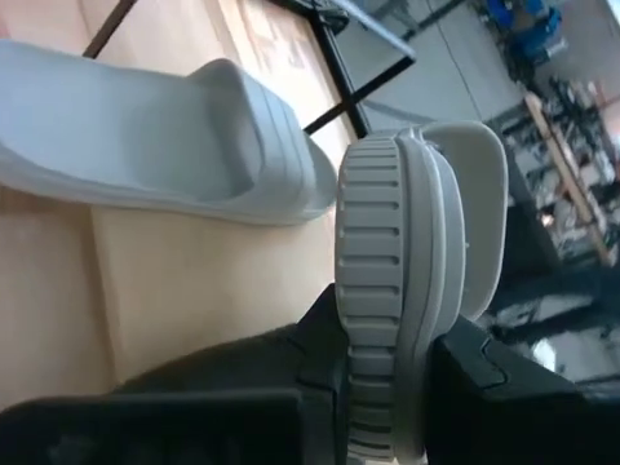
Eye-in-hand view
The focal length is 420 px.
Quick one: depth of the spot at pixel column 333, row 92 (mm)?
615 mm.
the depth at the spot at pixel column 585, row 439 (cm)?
Roughly 3.7 cm.
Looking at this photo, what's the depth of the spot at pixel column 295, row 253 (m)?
It's about 0.383 m away.
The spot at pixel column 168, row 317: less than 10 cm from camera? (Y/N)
N.
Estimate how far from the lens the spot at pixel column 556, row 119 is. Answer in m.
Estimated at 3.067 m.
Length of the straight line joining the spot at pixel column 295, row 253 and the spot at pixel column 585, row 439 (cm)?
34.8 cm
